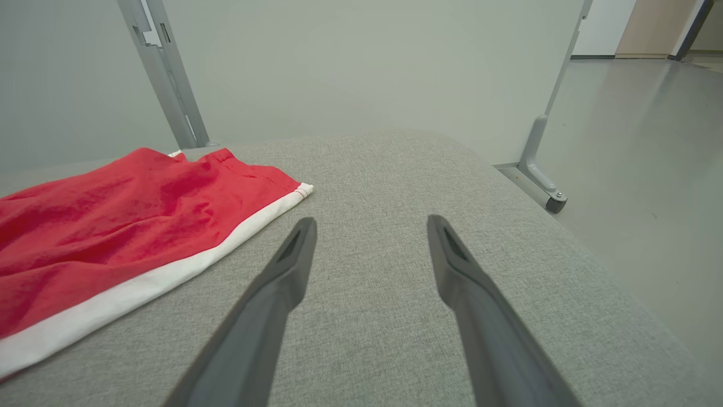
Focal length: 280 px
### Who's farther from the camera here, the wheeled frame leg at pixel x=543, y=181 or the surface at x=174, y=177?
the wheeled frame leg at pixel x=543, y=181

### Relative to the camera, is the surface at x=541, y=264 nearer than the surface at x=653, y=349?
no

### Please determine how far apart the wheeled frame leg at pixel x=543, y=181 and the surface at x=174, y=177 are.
about 39.3 inches

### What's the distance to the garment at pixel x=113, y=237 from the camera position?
about 8.1 inches

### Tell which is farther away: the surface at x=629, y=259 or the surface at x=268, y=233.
the surface at x=629, y=259

